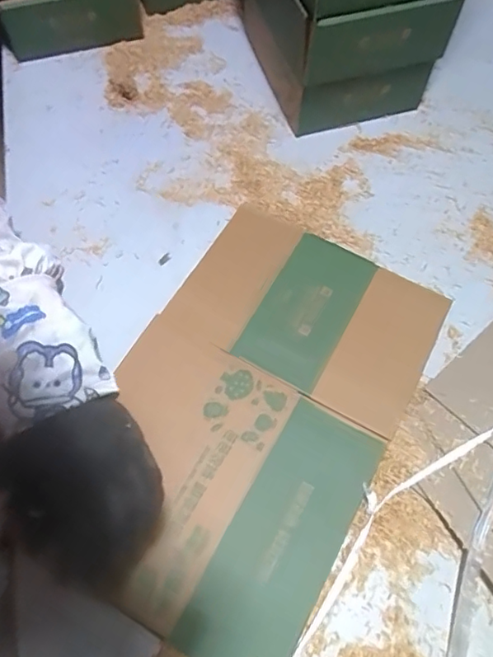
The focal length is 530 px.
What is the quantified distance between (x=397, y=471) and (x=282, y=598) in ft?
0.517

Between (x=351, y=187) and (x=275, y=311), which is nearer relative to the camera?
(x=275, y=311)

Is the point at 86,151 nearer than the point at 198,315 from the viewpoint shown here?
No

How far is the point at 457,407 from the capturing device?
551 millimetres

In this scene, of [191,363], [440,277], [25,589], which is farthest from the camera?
[440,277]

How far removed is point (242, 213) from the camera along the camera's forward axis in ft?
2.145

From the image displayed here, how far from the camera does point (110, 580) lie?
1.573 feet

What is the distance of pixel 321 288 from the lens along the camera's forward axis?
1.964ft

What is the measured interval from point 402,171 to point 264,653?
0.573 m

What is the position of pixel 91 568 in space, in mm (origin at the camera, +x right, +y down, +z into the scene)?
(-135, 207, 480)

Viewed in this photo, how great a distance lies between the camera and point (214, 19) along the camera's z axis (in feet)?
2.744

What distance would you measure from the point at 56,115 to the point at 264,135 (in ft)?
0.973

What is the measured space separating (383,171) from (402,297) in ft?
0.692

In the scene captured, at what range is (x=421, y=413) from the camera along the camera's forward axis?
55.5cm

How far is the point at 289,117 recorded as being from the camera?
2.375 ft

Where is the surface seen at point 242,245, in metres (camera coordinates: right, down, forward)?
(-0.004, -0.101, 0.630)

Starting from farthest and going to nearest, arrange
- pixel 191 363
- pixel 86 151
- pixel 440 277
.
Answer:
pixel 86 151, pixel 440 277, pixel 191 363

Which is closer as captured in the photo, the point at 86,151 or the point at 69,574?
the point at 69,574

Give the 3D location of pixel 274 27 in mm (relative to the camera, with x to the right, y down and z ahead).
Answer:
(37, -402, 678)

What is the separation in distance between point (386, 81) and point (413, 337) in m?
0.365

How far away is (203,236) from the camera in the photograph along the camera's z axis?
0.650 metres

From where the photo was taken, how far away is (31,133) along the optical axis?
2.363ft

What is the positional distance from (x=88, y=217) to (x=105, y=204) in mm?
26
